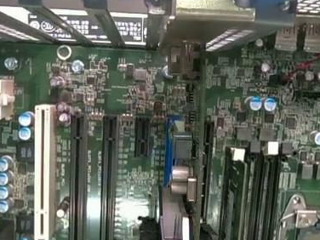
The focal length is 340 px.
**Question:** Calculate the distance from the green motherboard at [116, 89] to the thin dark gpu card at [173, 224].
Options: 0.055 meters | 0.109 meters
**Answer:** 0.109 meters

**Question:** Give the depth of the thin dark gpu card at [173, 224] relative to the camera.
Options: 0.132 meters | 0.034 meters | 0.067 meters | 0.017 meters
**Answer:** 0.132 meters

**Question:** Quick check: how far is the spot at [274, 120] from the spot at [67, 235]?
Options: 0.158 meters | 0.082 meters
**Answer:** 0.158 meters

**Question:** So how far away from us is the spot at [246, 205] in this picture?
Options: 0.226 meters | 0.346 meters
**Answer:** 0.226 meters

